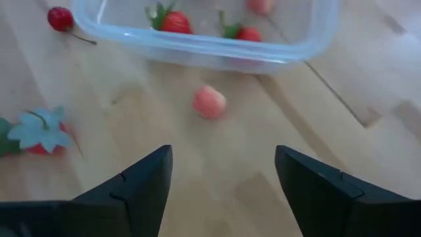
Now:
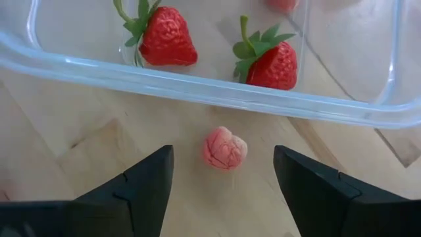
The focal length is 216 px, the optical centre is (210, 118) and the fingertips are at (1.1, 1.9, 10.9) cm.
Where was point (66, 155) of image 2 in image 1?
[108, 108]
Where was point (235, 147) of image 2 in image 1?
[217, 99]
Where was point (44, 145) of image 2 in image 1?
[95, 101]
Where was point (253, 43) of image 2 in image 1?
[230, 28]
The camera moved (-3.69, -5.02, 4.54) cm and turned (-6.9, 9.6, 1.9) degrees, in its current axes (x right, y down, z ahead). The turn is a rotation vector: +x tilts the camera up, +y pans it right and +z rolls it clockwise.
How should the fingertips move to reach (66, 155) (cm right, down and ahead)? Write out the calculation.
Match in image 1: (108, 108)
Lens distortion: small
Without the rotation = (108, 108) rotated by (6.9, -9.6, -1.9) degrees = (57, 84)
Parallax in y = 84 - 155 = -71 px
Pixels from centre = 84 - 118 = -34 px
Depth = (focal length * move down - pixels from centre * move ahead) / parallax = (216 * (-5.02) - (-34) * 4.54) / (-71) = (-1084.32 - (-154.36)) / (-71) = -929.96 / (-71) = 13.1 cm
Right of the camera = (x - centre x) * depth / focal length = (66 - 210) * 13.1 / 216 = -8.7 cm
Down from the camera = (y - centre y) * depth / focal length = (155 - 118) * 13.1 / 216 = 2.2 cm
From the fingertips = (right, down, depth) - fingertips = (-8.7, 2.2, 13.1) - (1.1, 1.9, 10.9) = (-9.8, 0.3, 2.2) cm
Would the fingertips close on that exact spot? no
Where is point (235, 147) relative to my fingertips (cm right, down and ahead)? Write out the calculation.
Match in image 1: (217, 99)
Lens distortion: small
Without the rotation = (217, 99) rotated by (6.9, -9.6, -1.9) degrees = (179, 72)
Parallax in y = 72 - 147 = -75 px
Pixels from centre = 72 - 118 = -46 px
Depth = (focal length * move down - pixels from centre * move ahead) / parallax = (216 * (-5.02) - (-46) * 4.54) / (-75) = (-1084.32 - (-208.84)) / (-75) = -875.48 / (-75) = 11.7 cm
Right of the camera = (x - centre x) * depth / focal length = (235 - 210) * 11.7 / 216 = 1.4 cm
Down from the camera = (y - centre y) * depth / focal length = (147 - 118) * 11.7 / 216 = 1.6 cm
From the fingertips = (right, down, depth) - fingertips = (1.4, 1.6, 11.7) - (1.1, 1.9, 10.9) = (0.3, -0.3, 0.8) cm
Would the fingertips close on that exact spot? maybe
